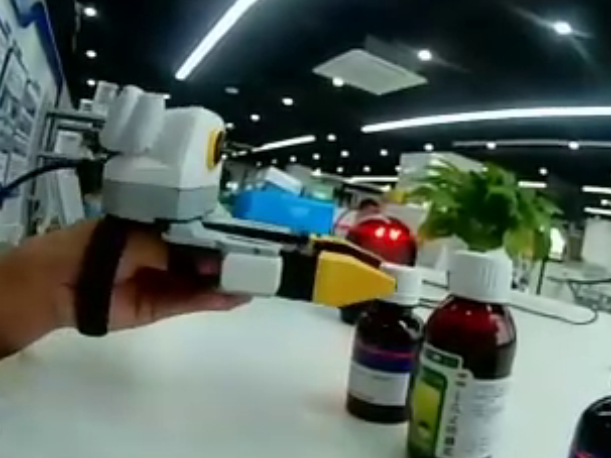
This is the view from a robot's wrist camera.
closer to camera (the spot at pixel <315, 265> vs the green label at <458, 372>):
green label at <458, 372>
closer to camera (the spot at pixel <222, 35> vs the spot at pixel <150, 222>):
spot at pixel <150, 222>
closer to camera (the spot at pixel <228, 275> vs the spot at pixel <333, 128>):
spot at pixel <228, 275>
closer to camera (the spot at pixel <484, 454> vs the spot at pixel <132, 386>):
spot at pixel <484, 454>
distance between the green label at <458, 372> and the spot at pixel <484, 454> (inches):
2.0
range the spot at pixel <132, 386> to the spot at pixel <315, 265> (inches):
6.2
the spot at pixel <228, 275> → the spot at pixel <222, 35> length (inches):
171.2
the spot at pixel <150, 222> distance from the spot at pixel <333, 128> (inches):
217.9
